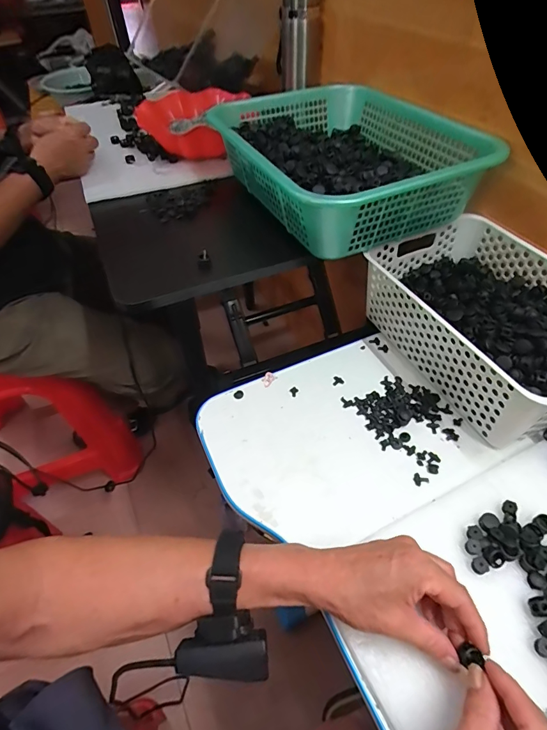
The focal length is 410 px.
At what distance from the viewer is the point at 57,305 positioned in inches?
28.70

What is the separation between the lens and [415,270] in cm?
61.8

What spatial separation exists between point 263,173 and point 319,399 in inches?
12.20

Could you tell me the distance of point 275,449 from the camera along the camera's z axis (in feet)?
1.573

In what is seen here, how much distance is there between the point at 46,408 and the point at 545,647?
4.592ft

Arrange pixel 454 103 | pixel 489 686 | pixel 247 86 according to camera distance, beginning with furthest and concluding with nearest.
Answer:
1. pixel 247 86
2. pixel 454 103
3. pixel 489 686

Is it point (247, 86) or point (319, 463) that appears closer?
point (319, 463)

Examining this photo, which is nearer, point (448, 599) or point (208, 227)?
point (448, 599)

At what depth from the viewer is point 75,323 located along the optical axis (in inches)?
28.50

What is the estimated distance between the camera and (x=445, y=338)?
1.506 ft

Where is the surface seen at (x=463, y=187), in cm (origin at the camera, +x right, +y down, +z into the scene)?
(24.1, -22.5, 51.6)

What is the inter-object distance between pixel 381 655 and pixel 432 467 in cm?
19.3

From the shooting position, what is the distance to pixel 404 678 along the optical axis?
1.072ft

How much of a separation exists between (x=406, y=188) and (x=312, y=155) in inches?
6.58

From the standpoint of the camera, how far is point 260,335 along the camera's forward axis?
155.8cm

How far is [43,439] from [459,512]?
1316mm

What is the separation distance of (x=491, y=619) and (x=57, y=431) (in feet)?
4.368

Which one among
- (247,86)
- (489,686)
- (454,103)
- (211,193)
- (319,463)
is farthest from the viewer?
(247,86)

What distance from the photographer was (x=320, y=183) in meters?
0.510

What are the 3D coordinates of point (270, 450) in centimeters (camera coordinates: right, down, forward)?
(-0.3, 10.1, 47.8)

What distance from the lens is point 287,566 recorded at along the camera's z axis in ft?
1.096

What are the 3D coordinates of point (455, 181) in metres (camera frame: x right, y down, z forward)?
(0.222, -0.224, 0.495)
